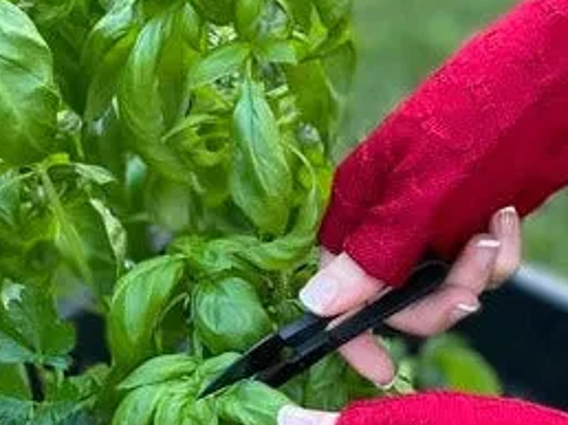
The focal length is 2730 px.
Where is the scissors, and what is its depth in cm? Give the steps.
Position in the image: (324, 333)
Edges: (203, 395), (448, 269)
Span in the image = sqrt((448 - 203)**2 + (395 - 269)**2) = 276 px
Physical span ~ 11.2 cm
Distance = focal length * physical span / span in the image = 2730 * 11.2 / 276 = 110.8 cm
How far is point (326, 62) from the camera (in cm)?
115.1
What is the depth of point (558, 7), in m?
1.136
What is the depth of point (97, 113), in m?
1.130
